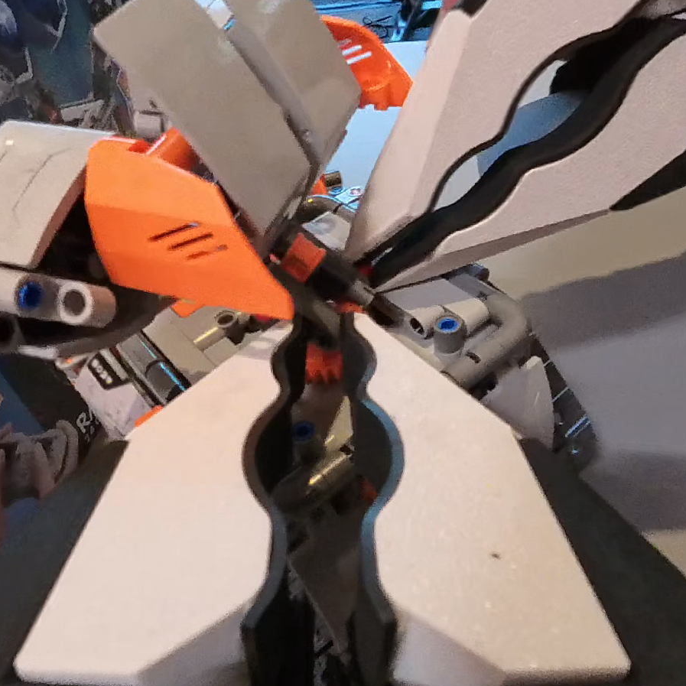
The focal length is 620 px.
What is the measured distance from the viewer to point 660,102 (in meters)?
0.15

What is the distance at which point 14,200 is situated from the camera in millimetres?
105

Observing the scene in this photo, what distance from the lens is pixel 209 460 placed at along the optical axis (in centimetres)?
8.9

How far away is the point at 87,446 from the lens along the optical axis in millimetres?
293

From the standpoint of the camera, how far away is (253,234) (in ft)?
0.38

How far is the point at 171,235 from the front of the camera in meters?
0.11

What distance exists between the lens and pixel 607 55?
0.536ft
